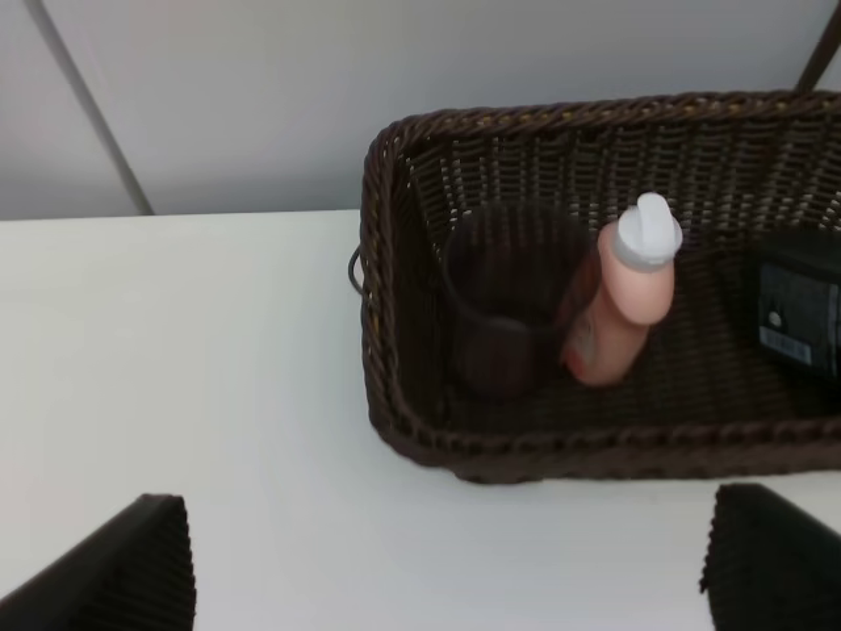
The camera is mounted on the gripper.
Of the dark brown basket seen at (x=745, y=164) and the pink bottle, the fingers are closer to the pink bottle.
